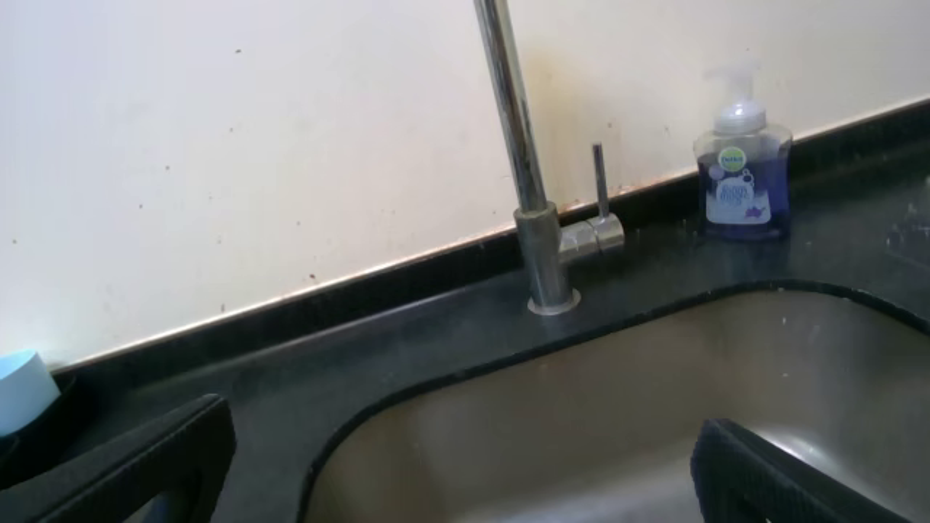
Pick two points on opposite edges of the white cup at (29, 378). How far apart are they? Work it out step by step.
True span ≈ 6.9 cm
Opposite edges: (29, 350), (29, 422)
Span in the image = 422 − 350 = 72 px
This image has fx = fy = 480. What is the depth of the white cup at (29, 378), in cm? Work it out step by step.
Depth = focal length × true span ÷ span in the image = 480 × 6.9 ÷ 72 = 46.0 cm
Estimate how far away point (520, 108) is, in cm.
37.4
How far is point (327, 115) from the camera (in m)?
0.457
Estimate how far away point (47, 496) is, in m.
0.063
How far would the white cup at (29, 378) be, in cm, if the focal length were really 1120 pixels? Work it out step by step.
Depth = focal length × true span ÷ span in the image = 1120 × 6.9 ÷ 72 = 107.3 cm
